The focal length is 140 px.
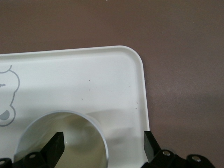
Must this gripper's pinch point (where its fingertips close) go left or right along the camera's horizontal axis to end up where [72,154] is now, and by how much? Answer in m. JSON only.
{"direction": "left", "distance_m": 0.045}

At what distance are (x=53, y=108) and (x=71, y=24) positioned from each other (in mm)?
134

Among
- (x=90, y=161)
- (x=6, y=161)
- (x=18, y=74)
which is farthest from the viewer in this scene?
(x=18, y=74)

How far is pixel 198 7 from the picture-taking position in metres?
0.222

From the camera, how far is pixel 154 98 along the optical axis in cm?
20.1

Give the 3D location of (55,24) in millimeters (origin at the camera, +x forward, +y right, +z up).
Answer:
(218, -93, 98)

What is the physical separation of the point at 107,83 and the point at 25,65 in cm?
12.9

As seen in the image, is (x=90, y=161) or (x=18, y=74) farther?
(x=18, y=74)

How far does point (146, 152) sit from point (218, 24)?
0.231 meters

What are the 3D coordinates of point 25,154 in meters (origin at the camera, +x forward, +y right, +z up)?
(0.141, -0.092, -0.073)

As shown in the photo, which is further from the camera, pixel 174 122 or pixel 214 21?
pixel 214 21

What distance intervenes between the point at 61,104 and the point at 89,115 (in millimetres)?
45

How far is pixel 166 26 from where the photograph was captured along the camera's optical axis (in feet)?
0.713

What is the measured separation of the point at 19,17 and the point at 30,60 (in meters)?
0.078

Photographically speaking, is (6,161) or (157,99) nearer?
(6,161)

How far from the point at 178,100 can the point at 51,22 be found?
0.766ft

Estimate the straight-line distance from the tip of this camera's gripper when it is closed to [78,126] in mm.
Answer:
48

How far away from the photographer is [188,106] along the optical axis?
0.199 metres

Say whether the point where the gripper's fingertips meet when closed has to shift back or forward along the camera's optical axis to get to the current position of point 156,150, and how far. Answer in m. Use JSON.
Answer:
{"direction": "back", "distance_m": 0.051}

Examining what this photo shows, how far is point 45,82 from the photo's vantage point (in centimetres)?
20.3

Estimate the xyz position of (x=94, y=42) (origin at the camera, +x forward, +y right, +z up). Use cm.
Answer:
(21.3, -2.9, 6.6)

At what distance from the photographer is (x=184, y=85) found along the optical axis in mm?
204

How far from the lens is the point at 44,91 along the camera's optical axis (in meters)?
0.201

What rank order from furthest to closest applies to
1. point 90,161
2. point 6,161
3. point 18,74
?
point 18,74 → point 90,161 → point 6,161

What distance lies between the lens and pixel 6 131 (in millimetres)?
194

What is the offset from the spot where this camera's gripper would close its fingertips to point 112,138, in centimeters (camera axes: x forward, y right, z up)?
(2.7, 1.0, -1.7)

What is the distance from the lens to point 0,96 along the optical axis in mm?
201
